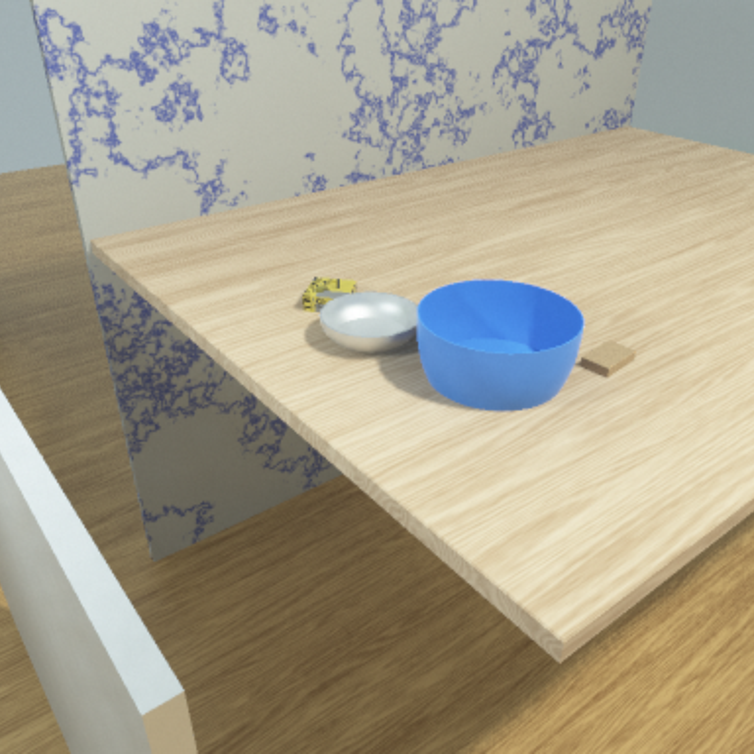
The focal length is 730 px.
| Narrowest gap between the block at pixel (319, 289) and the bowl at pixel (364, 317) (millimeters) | 14mm |
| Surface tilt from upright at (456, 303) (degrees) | 4 degrees |
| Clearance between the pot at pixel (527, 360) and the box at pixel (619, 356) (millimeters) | 25mm |
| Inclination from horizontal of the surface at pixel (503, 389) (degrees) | 80 degrees |
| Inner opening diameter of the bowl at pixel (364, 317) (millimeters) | 142mm |
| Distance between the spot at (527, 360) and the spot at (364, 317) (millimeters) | 332mm |
